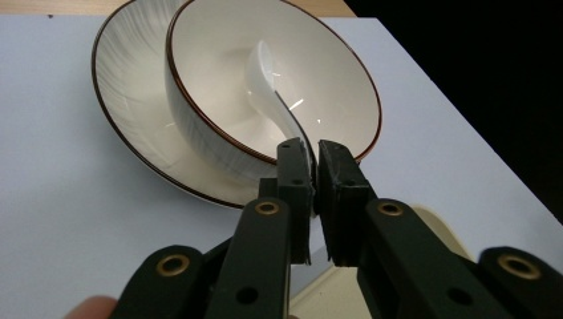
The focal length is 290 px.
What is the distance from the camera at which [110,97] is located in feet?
0.48

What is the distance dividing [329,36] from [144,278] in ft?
0.56

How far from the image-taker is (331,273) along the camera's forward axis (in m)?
0.17

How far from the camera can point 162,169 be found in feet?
0.47

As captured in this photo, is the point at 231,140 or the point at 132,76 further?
the point at 132,76

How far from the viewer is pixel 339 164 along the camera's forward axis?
91 millimetres

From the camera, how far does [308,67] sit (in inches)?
7.30

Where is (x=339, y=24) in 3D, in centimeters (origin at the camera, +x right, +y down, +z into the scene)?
(7.3, -17.1, 36.3)

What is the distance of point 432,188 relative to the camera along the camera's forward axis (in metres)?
0.27

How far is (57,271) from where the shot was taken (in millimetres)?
124

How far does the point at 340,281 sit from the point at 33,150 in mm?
181

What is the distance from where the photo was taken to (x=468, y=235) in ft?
0.85

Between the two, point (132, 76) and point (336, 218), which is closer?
point (336, 218)

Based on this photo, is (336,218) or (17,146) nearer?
(336,218)

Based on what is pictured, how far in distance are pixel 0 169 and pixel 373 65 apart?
342 mm

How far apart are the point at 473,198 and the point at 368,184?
0.910 ft

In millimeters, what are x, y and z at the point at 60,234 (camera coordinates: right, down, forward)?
(-101, 34, 130)

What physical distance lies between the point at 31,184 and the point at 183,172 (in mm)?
69

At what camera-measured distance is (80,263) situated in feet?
0.42

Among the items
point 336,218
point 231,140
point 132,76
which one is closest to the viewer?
point 336,218

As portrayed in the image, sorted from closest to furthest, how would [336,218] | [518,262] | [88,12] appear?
[518,262]
[336,218]
[88,12]

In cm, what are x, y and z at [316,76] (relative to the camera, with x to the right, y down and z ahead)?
(2.3, -5.4, 18.6)

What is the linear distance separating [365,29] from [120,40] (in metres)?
0.32
